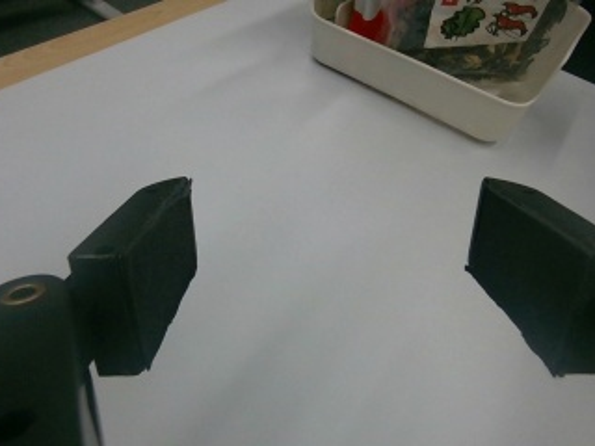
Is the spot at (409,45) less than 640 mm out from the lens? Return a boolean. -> true
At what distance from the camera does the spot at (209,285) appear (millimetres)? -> about 252 mm
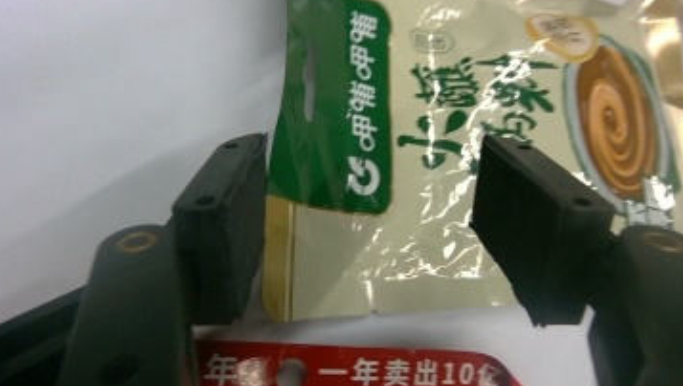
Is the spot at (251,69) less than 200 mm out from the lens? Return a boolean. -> true
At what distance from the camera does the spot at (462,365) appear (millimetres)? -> about 118 mm
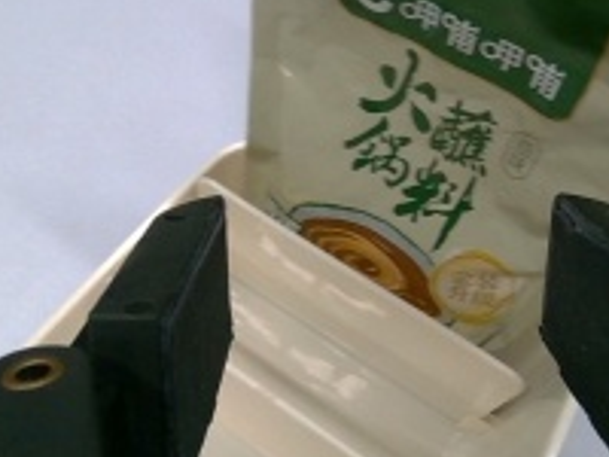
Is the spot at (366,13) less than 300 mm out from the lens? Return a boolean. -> true
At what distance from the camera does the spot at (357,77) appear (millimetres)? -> about 206 mm
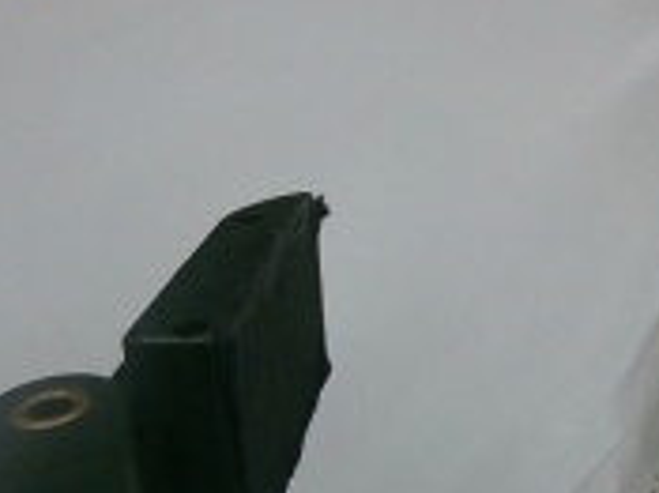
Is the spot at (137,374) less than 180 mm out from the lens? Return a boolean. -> true
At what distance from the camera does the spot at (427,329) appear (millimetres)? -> about 257 mm
